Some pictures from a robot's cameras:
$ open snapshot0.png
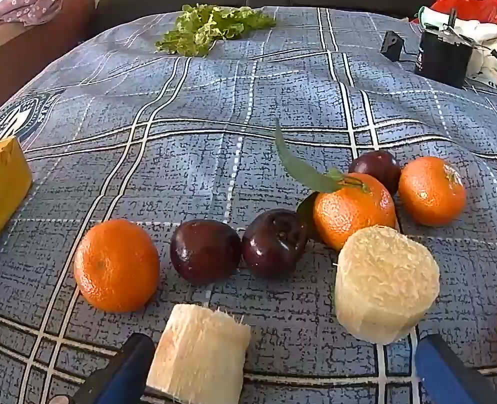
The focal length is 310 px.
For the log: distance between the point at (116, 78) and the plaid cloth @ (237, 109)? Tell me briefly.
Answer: Roughly 19.0cm.
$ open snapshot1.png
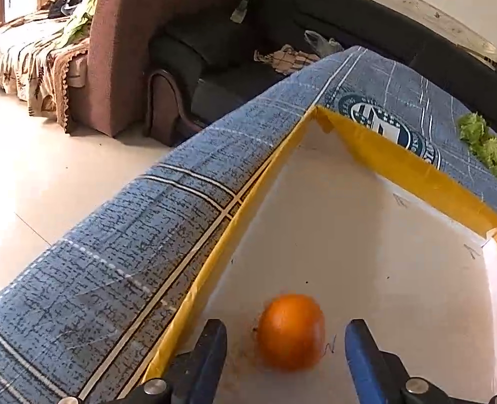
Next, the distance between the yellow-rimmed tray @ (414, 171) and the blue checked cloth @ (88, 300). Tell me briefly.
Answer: I'd say 27.1cm.
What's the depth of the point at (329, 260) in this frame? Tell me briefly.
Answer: I'd say 19.3cm.
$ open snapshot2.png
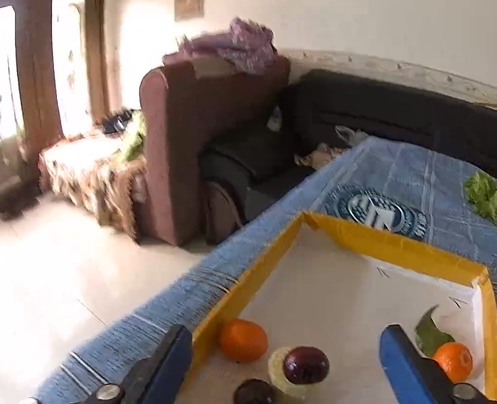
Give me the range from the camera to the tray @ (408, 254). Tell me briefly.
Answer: Its depth is about 30.3cm.
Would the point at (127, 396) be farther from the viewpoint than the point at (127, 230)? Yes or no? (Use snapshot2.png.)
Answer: no
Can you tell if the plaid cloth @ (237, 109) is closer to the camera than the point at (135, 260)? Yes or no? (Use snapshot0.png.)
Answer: no
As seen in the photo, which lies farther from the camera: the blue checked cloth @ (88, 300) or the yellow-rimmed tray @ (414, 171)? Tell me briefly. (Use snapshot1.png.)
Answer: My answer is the yellow-rimmed tray.
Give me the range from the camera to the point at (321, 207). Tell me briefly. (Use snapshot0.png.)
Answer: That's 12.4cm.
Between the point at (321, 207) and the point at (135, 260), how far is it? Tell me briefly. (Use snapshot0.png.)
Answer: 7.7cm
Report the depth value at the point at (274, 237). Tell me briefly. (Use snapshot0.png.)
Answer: Around 11.6cm.
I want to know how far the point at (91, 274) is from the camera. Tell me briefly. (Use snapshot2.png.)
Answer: The camera is 144.5cm from the point at (91, 274).
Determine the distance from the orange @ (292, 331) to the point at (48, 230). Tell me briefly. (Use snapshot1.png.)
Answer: Approximately 117.0cm.
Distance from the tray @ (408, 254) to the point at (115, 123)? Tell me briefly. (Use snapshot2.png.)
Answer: Somewhere around 239.5cm.
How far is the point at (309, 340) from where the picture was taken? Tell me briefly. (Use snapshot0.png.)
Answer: Looks like 10.6cm.
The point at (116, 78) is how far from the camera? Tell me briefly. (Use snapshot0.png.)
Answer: 31.5cm.
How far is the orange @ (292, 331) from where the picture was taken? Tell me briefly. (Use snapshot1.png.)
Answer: Somewhere near 12.2cm.
